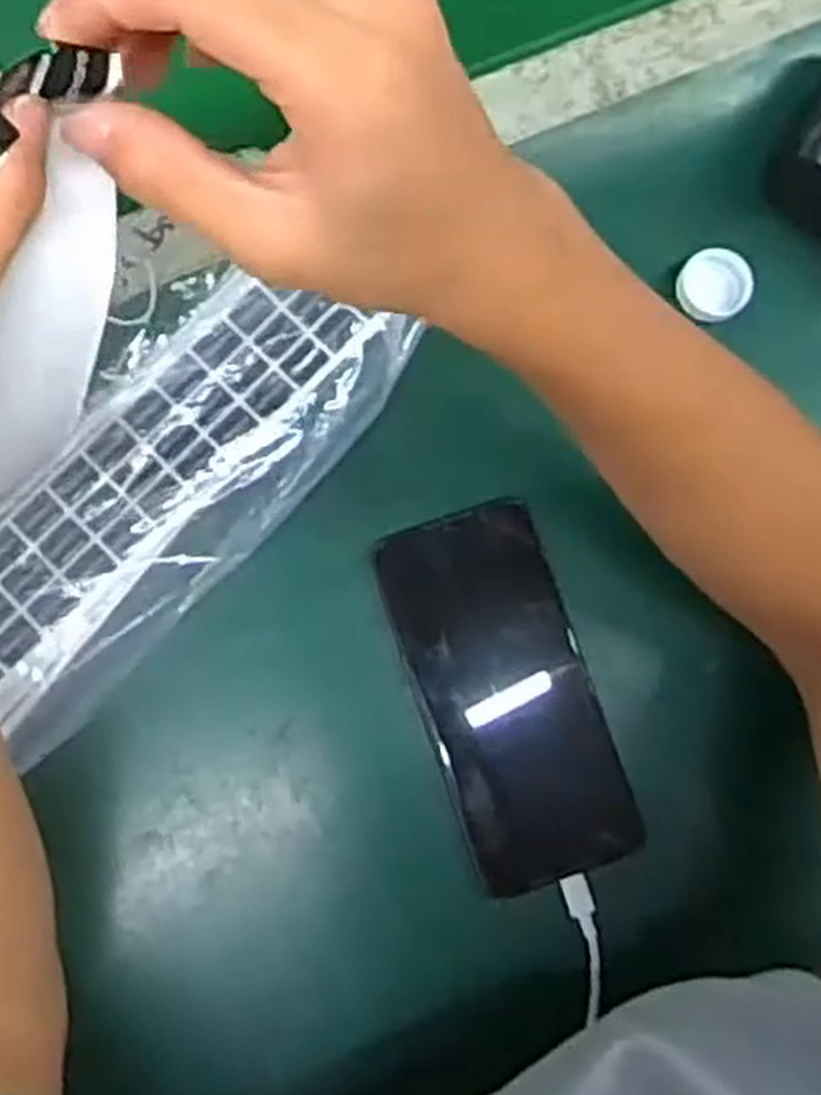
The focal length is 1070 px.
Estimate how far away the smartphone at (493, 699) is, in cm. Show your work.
Edge pixels: (446, 515), (572, 875)
Real span parallel to the image plane ~ 16.7 cm
Span in the image = sqrt((572 - 446)**2 + (875 - 515)**2) = 381 px
Distance from the camera = focal length * real span / span in the image = 1070 * 16.7 / 381 = 46.9 cm
